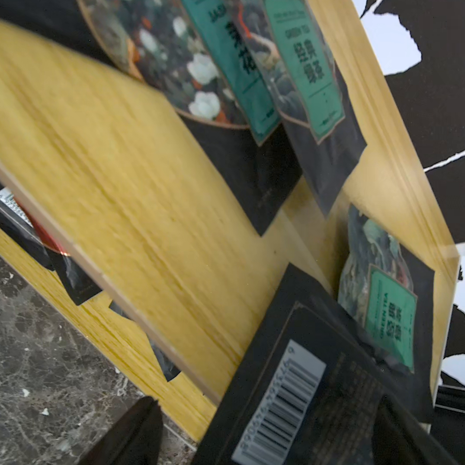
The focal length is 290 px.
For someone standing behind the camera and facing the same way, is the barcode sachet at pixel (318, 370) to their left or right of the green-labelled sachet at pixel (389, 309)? left
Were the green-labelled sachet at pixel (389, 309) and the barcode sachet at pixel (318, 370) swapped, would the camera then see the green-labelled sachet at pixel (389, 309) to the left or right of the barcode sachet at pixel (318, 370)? left
